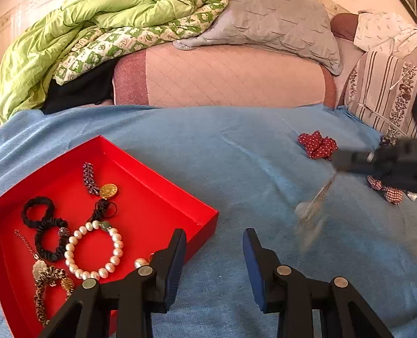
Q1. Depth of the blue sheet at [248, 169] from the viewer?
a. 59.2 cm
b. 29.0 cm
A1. b

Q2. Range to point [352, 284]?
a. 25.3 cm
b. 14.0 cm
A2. b

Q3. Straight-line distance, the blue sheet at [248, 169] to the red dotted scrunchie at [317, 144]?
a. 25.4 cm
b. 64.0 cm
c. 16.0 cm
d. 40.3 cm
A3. c

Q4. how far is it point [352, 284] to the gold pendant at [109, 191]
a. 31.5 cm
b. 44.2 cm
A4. a

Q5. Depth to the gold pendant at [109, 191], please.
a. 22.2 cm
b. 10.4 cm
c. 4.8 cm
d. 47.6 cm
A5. a

